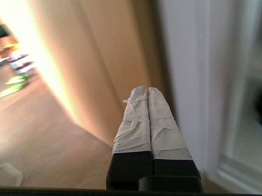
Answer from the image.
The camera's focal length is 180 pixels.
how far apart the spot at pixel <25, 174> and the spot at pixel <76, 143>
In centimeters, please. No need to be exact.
The distance is about 35 centimeters.
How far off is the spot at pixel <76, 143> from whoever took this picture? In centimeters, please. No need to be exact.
Somewhere near 117 centimeters.
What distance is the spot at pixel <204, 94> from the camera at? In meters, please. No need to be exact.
Its depth is about 0.47 meters.
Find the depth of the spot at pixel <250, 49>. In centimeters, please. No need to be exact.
Its depth is about 43 centimeters.
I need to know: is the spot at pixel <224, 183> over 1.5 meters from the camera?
nope
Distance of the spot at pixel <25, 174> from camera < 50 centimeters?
nope
